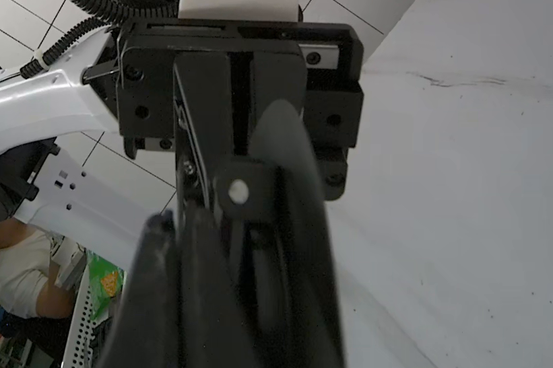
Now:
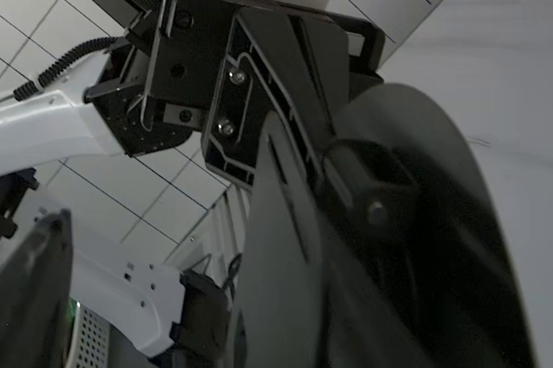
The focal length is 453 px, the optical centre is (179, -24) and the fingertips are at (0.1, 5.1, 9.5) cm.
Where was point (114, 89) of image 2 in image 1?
[109, 71]
